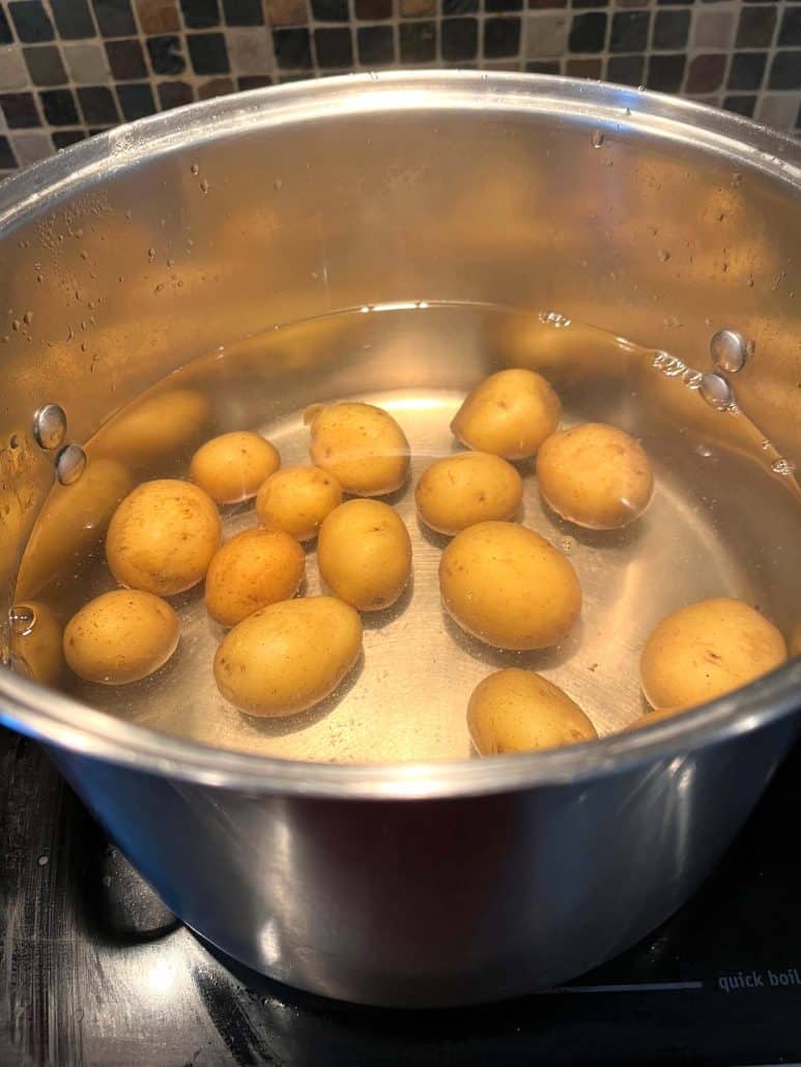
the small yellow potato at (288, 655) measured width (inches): 1.5
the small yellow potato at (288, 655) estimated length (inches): 2.2
